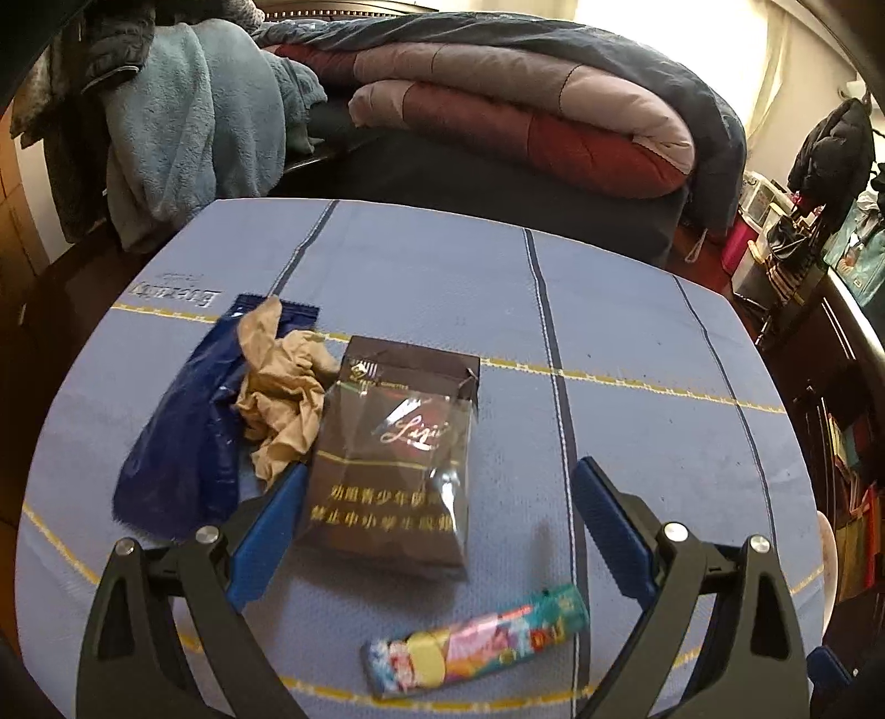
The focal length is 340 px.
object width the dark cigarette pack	2.0 inches
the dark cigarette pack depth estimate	4.1 inches
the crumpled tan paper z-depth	4.4 inches
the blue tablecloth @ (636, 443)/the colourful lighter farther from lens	the blue tablecloth
